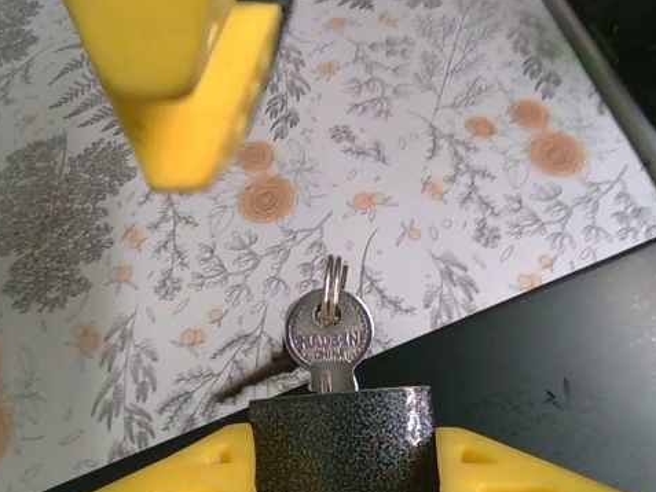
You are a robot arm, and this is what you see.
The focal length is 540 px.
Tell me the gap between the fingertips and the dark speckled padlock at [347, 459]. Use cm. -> 0.9
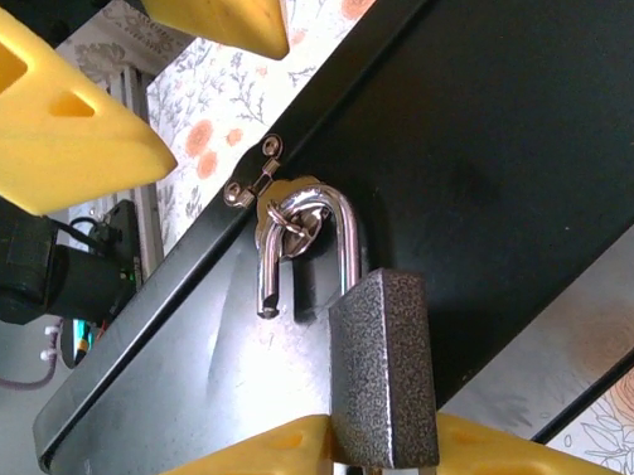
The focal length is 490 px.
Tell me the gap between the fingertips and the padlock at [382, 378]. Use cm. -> 3.0
